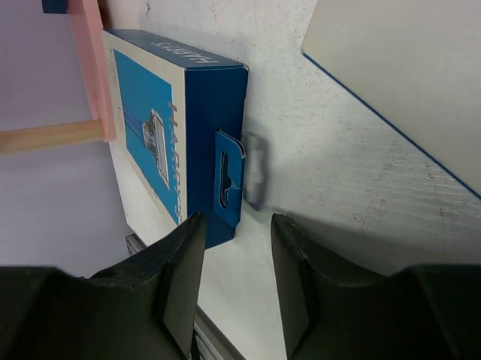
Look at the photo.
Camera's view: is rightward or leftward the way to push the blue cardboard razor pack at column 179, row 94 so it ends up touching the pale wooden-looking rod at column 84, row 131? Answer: Leftward
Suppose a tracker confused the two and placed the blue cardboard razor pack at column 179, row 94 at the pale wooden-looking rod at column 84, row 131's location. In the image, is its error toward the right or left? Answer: Left
